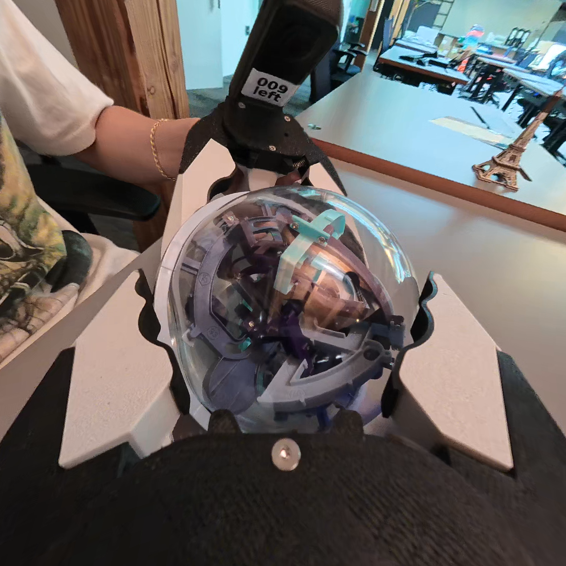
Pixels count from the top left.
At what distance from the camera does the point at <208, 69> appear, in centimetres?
310.8 cm

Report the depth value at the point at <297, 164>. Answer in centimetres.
21.4 cm

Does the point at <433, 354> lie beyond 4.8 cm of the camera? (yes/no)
yes

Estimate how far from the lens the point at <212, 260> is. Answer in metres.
0.126 m

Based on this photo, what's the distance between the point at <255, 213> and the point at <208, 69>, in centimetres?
409.2 cm

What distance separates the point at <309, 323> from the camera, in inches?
4.6 in

